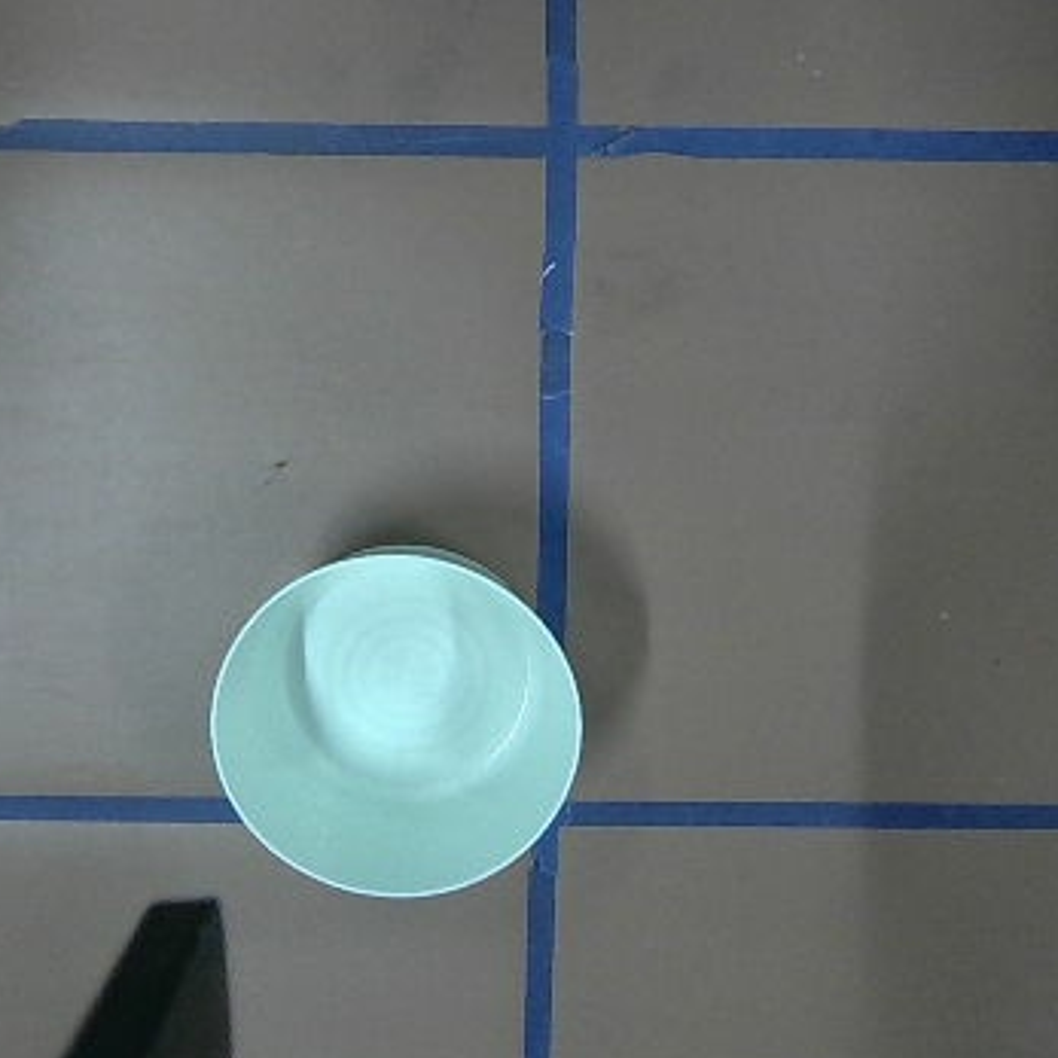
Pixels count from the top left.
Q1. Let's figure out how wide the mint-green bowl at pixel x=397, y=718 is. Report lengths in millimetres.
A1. 118

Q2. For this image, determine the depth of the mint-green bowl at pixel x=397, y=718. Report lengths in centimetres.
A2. 50.0

